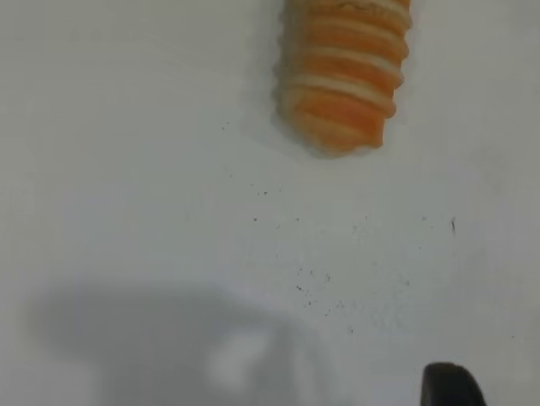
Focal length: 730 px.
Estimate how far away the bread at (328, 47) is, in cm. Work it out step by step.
True span ≈ 6.0 cm
Edge pixels: (285, 42), (404, 56)
Span in the image = √((404 - 285)² + (56 - 42)²) = 120 px
Depth = focal length × true span / span in the image = 730 × 6.0 / 120 = 36.5 cm
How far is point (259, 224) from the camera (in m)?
0.377
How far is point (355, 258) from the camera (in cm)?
38.4
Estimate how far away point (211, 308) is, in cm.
36.9
